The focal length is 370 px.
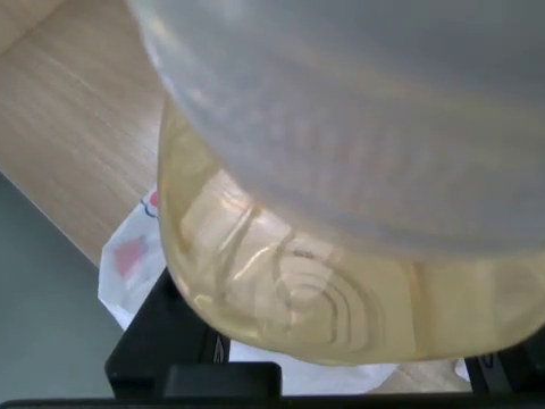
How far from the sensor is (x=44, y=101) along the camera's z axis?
1.476ft

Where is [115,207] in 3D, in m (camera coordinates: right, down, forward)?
(-0.145, 0.002, 0.355)

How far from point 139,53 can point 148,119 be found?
0.360ft

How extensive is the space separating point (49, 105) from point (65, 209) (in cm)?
15.4

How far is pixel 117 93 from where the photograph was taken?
0.428m

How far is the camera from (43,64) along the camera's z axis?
0.485 metres

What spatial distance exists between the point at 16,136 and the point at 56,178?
0.307ft

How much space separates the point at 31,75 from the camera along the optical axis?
479 mm

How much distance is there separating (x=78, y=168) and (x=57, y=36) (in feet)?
0.772

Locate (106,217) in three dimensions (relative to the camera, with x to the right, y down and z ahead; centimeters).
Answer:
(-15.1, 1.2, 35.2)

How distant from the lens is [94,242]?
34.2 cm

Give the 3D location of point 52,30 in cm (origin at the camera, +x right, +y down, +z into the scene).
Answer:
(-29.2, -23.3, 51.6)

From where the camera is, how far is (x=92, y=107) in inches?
16.79

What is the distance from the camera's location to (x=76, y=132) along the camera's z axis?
0.413 meters

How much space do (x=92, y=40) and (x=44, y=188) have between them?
21.5 cm

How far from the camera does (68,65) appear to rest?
47.2 centimetres

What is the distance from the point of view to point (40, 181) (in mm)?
393
